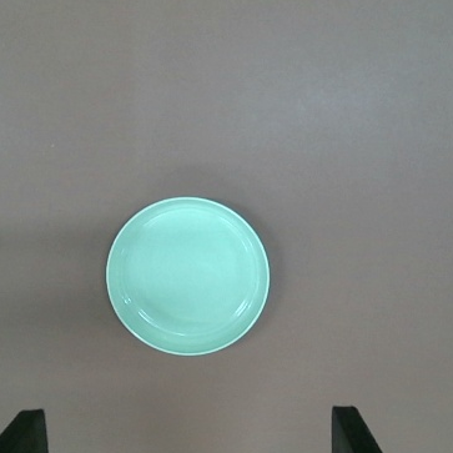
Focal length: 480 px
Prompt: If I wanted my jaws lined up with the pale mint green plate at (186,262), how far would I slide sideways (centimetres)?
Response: Left by 2.8 cm.

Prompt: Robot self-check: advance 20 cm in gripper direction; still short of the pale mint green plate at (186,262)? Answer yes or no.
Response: Yes.

